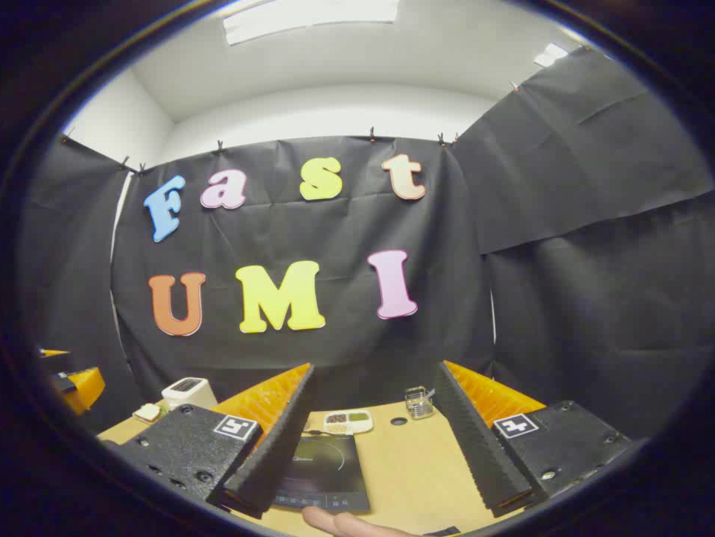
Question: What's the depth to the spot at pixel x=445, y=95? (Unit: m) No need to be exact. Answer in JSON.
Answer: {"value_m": 1.52}

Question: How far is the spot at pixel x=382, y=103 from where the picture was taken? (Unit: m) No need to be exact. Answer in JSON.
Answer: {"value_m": 1.36}

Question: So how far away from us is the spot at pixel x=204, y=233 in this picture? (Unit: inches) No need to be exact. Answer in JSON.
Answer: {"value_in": 38}

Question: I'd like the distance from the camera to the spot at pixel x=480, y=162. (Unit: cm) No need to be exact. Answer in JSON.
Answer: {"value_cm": 96}

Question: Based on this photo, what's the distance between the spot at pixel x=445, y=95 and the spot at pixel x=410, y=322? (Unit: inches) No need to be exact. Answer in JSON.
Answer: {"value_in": 85}

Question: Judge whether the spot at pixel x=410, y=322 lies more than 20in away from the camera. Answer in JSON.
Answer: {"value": true}

